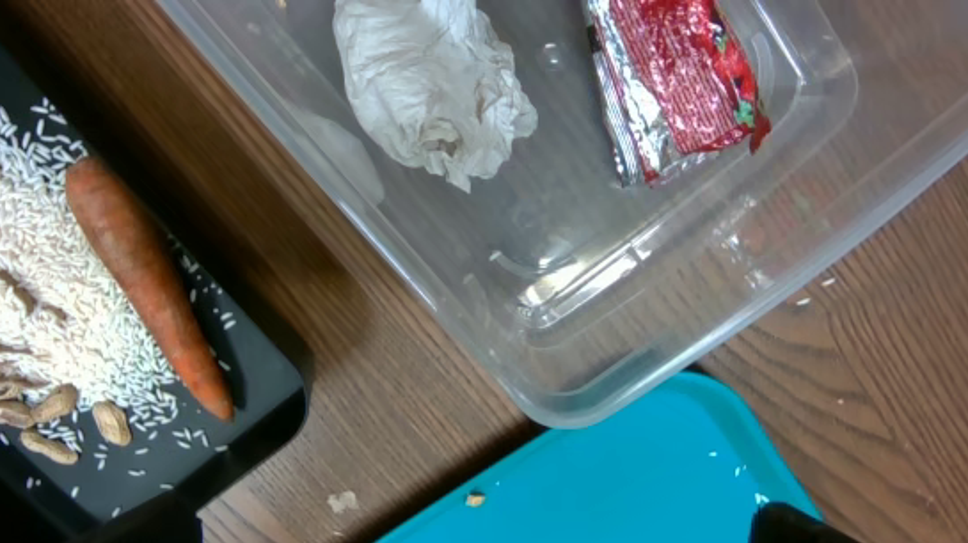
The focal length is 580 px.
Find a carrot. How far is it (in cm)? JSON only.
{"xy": [125, 238], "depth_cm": 23.5}
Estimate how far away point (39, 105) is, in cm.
24.2
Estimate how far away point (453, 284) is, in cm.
26.8
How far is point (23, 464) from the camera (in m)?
0.288
